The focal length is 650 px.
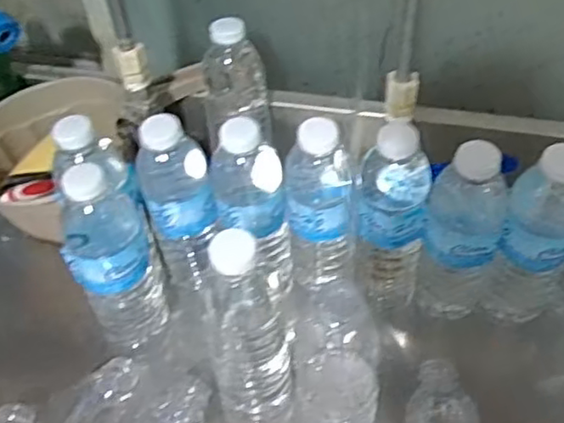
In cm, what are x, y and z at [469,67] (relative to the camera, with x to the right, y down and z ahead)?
(20.4, -15.6, 69.5)

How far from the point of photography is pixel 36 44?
916mm

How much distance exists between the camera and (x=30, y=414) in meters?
0.555

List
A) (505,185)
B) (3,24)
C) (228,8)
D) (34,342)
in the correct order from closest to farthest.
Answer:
1. (505,185)
2. (3,24)
3. (228,8)
4. (34,342)

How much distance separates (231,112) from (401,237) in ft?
0.712

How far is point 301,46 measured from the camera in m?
0.776

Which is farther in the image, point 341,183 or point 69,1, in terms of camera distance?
point 69,1

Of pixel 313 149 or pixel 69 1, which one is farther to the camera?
pixel 69 1

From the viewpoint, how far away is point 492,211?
507 millimetres

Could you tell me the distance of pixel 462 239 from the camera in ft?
1.693

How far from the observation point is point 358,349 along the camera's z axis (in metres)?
0.617

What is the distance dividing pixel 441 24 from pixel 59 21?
493 mm

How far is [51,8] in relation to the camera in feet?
2.749

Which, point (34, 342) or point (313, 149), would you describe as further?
point (34, 342)

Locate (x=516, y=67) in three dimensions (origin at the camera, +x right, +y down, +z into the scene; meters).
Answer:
(0.248, -0.153, 0.676)

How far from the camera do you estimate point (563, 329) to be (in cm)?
62.0

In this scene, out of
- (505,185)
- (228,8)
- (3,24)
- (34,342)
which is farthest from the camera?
(34,342)

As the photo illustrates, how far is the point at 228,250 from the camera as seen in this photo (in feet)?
1.409

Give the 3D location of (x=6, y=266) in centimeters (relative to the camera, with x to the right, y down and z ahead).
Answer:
(-34.8, 6.9, 83.0)

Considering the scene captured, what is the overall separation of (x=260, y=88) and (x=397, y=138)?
0.195 meters

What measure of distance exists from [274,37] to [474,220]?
0.385 m

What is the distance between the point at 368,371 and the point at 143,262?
235 mm

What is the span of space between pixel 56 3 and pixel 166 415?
0.557m
